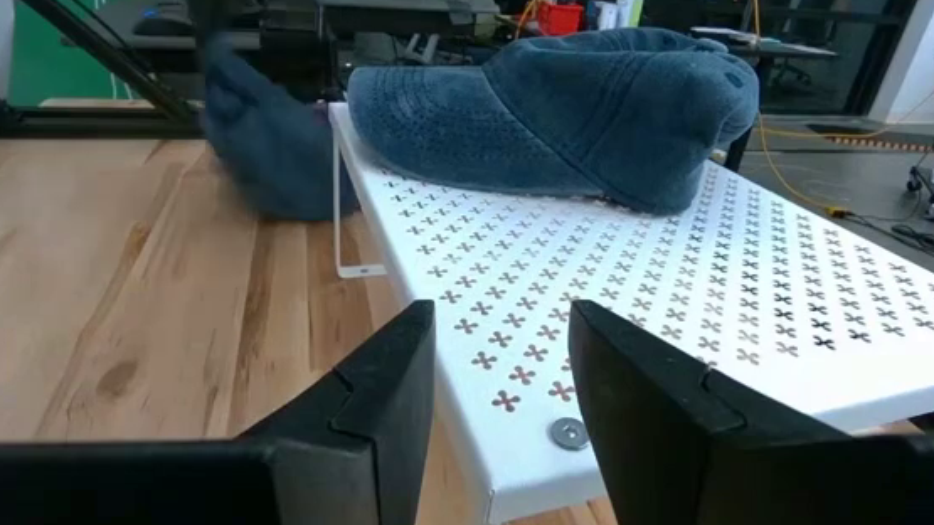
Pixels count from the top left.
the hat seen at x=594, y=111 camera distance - 0.252 m
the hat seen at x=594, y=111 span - 0.189 m
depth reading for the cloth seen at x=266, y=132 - 0.463 m
